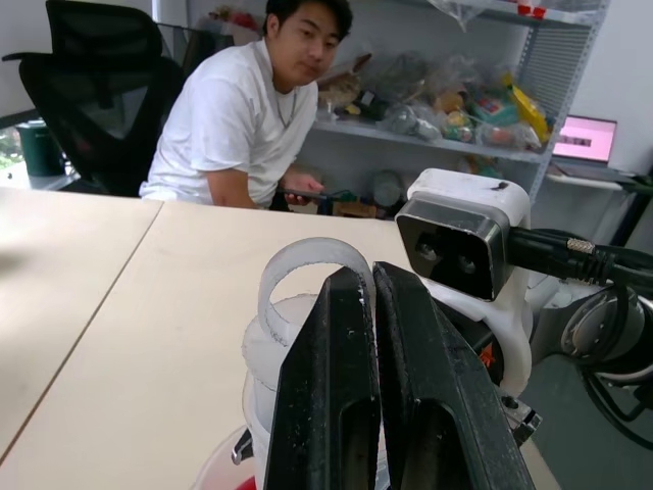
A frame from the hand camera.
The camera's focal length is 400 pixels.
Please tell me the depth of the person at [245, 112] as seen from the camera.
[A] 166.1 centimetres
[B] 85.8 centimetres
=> B
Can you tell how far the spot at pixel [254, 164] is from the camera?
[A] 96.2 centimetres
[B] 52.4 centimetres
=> A
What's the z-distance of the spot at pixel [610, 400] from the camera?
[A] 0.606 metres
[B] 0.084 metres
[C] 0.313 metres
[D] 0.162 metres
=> C
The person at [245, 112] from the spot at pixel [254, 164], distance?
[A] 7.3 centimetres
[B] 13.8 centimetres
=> B
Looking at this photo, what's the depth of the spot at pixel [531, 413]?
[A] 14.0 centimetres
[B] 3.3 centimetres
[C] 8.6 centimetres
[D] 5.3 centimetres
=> A
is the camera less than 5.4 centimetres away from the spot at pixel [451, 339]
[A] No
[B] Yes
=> A
